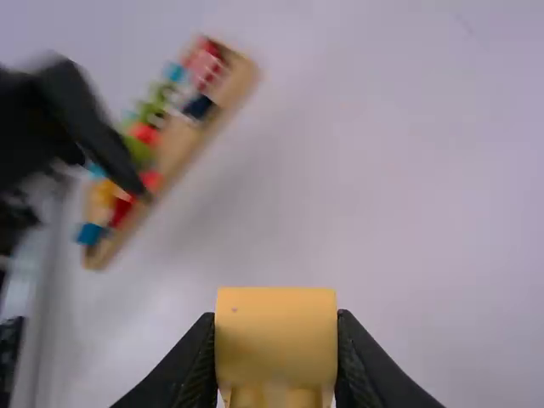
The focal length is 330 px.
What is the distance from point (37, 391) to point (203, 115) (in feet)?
1.336

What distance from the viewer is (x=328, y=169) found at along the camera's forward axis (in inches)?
11.31

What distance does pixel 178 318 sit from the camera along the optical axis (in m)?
0.325

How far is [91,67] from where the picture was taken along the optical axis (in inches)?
26.86

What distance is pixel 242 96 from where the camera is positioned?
1.486 ft

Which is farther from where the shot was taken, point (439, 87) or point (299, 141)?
point (299, 141)

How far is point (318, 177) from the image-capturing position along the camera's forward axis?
0.292 metres

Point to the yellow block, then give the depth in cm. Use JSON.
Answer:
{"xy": [277, 340], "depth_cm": 8.5}

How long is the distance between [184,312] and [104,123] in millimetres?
221

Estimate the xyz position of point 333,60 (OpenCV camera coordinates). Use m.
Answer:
(0.066, -0.159, 0.360)

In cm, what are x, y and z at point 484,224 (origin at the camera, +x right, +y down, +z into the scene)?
(12.0, 1.0, 18.8)

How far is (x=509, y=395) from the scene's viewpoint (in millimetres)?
149

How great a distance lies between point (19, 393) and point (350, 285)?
1.376 ft

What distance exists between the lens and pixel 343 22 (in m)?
0.382

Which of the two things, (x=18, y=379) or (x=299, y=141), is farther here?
(x=18, y=379)

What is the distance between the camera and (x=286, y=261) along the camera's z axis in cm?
27.0

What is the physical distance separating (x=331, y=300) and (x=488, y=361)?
12.4 cm

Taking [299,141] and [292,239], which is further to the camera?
[299,141]
